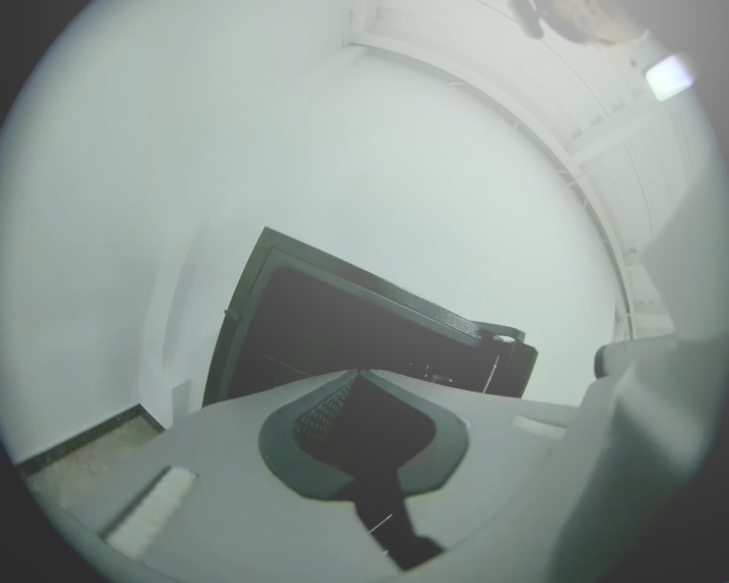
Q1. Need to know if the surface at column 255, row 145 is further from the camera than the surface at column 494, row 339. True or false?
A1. true

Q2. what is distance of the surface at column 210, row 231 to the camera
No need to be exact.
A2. 52 cm

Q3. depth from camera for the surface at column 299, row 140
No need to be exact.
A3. 58 cm

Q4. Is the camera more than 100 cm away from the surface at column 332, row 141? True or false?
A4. false

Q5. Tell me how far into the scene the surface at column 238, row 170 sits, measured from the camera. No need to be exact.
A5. 53 cm

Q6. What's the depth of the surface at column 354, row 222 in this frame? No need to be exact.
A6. 61 cm

